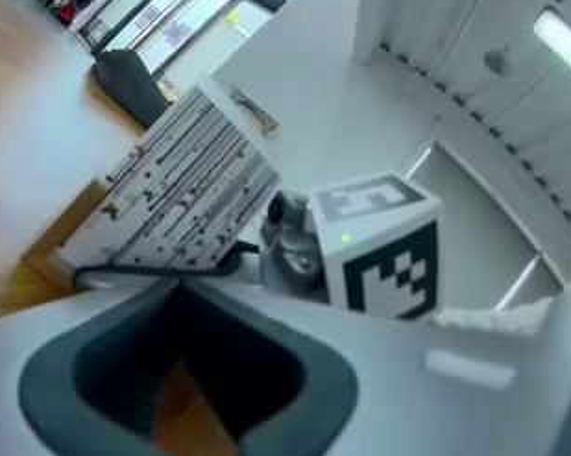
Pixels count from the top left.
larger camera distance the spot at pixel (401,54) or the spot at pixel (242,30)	The spot at pixel (242,30).
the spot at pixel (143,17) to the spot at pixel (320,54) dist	299 centimeters.
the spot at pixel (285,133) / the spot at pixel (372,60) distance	130 centimeters.
